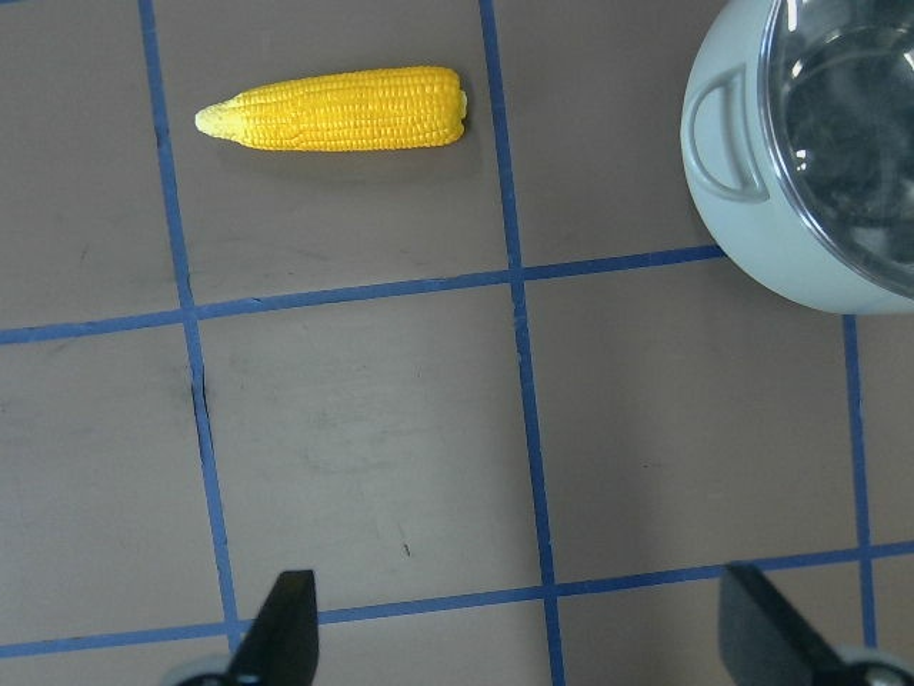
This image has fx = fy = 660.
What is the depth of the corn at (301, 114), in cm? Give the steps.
Actual span: about 18.4 cm
Opposite edges: (196, 122), (466, 103)
Apparent span = sqrt((466 - 196)^2 + (122 - 103)^2) = 271 px
Distance = focal length * actual span / apparent span = 660 * 18.4 / 271 = 44.8 cm
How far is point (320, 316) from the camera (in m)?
0.481
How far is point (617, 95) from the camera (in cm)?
47.2
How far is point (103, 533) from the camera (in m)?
0.491
